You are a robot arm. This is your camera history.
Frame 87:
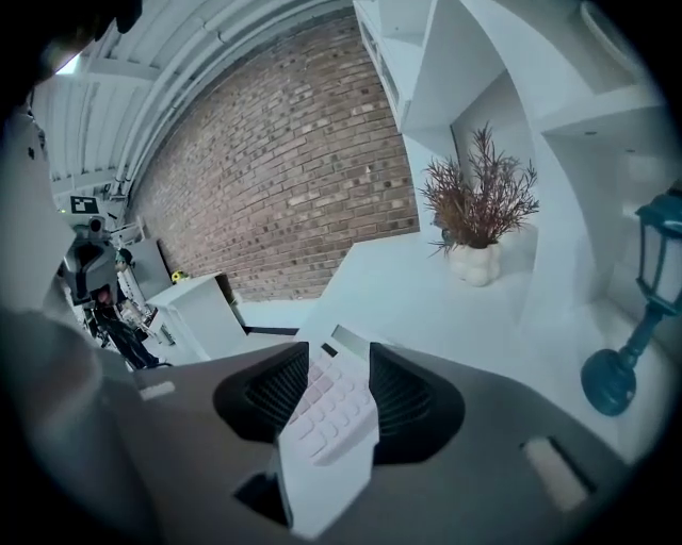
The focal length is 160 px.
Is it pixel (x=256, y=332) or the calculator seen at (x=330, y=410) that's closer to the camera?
The calculator seen at (x=330, y=410)
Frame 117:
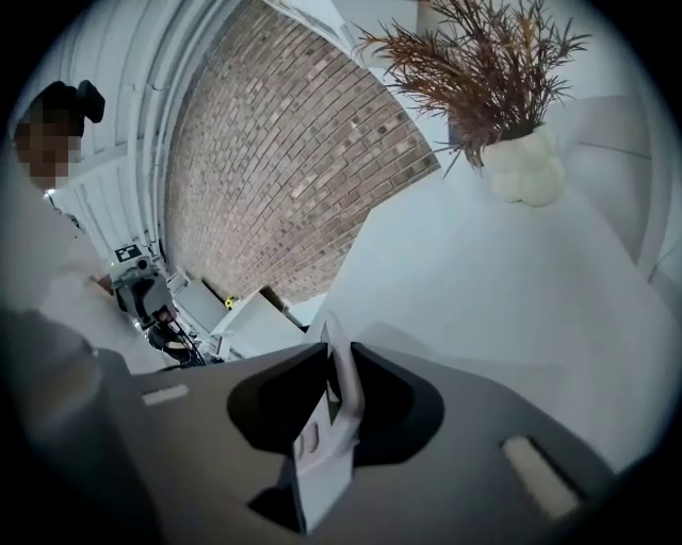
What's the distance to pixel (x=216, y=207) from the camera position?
47 inches
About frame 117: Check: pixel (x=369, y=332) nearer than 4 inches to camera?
Nope
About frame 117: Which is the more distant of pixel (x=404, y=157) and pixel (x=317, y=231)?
Pixel (x=317, y=231)
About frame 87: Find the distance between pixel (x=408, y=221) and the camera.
35 inches
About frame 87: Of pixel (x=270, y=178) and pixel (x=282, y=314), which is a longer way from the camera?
Pixel (x=282, y=314)
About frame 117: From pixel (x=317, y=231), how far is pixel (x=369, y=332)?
37 inches
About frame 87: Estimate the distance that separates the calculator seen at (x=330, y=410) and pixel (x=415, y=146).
37 inches
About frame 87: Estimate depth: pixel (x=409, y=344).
8 inches
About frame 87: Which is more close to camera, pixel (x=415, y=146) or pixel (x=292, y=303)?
Pixel (x=415, y=146)
